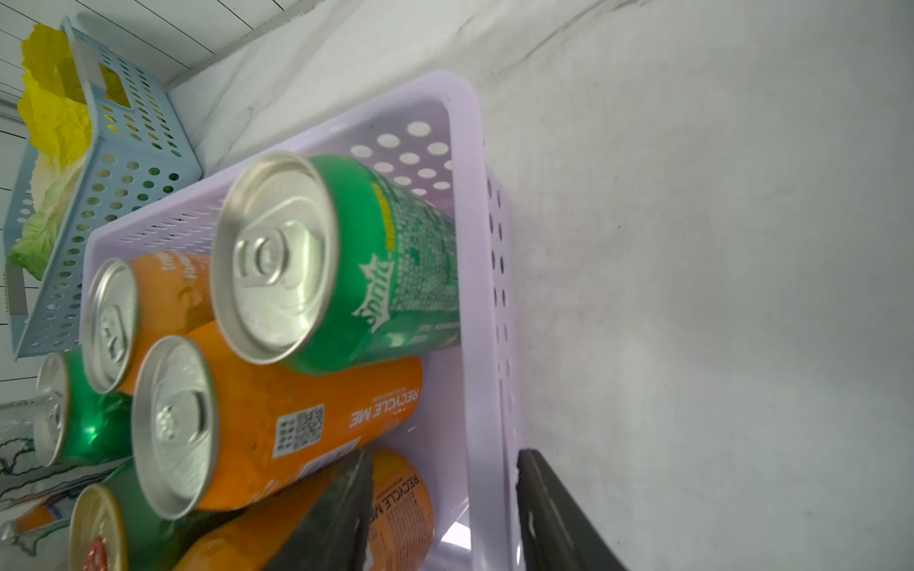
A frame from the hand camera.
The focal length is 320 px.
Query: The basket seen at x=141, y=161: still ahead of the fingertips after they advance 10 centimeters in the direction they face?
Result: yes
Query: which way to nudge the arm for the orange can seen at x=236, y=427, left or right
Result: left
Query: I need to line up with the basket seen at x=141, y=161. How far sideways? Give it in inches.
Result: left by 11.1
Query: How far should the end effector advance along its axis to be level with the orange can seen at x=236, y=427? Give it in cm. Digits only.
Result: 0.7
